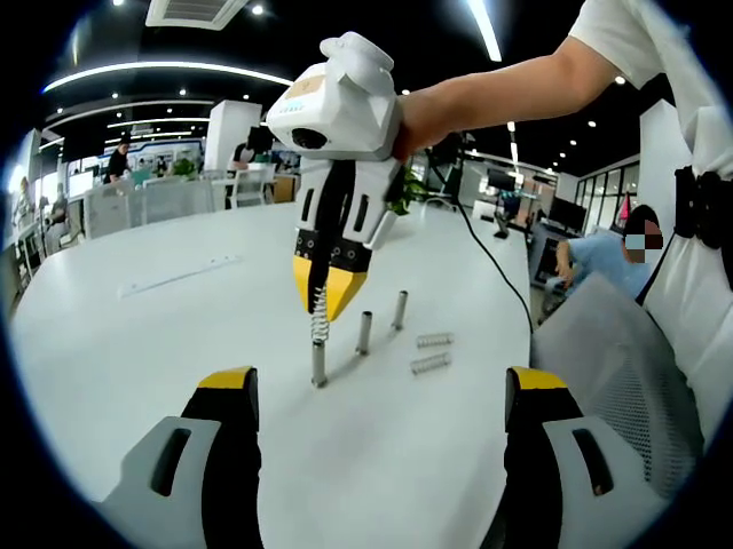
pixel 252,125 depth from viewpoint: 474.3 cm
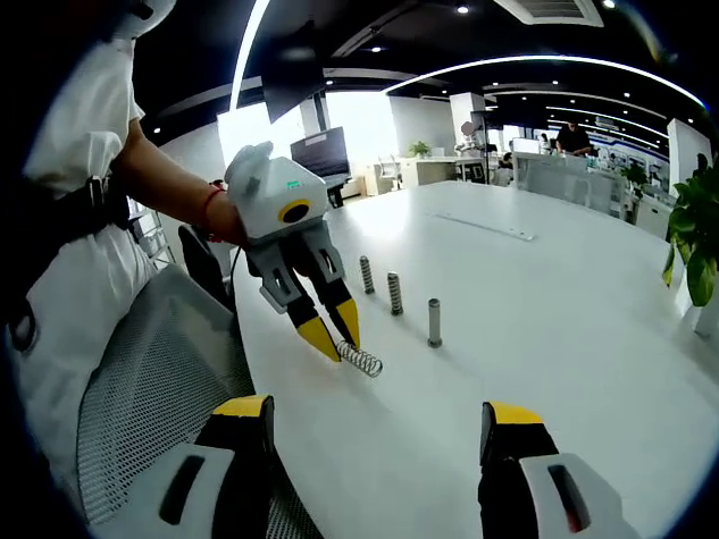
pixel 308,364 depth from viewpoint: 26.1 cm
